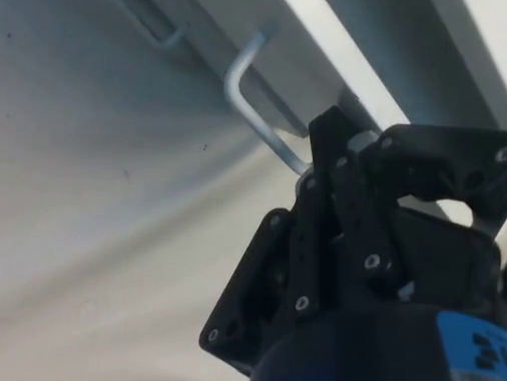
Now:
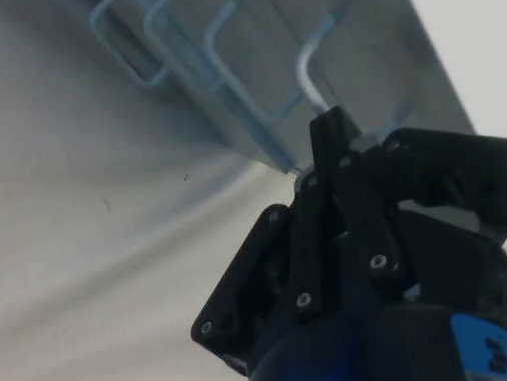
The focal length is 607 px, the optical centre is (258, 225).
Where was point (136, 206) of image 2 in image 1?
[154, 175]
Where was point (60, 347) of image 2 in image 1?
[81, 316]
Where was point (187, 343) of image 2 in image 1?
hidden
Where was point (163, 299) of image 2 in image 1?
[182, 271]
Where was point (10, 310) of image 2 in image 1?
[31, 277]
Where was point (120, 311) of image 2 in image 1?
[140, 282]
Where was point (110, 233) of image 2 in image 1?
[129, 202]
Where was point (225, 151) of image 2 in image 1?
[243, 122]
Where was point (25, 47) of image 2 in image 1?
[43, 12]
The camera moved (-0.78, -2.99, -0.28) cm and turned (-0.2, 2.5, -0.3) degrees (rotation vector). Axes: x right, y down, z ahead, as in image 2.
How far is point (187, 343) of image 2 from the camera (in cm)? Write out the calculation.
Same point in image 1: hidden, so can't triangulate
Estimated depth ~ 63.5 cm
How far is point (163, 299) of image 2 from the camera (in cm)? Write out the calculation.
Same point in image 1: (182, 271)
Lens distortion: small
With the camera's turn undone = (182, 271) rotated by (0.2, -2.5, 0.3) degrees = (155, 269)
Shift in y = 269 - 299 = -30 px
Pixels from centre = 269 - 225 = 44 px
Depth = (focal length * move down - pixels from centre * move ahead) / shift = (607 * (-2.99) - 44 * (-0.28)) / (-30) = (-1814.93 - (-12.32)) / (-30) = -1802.61 / (-30) = 60.1 cm
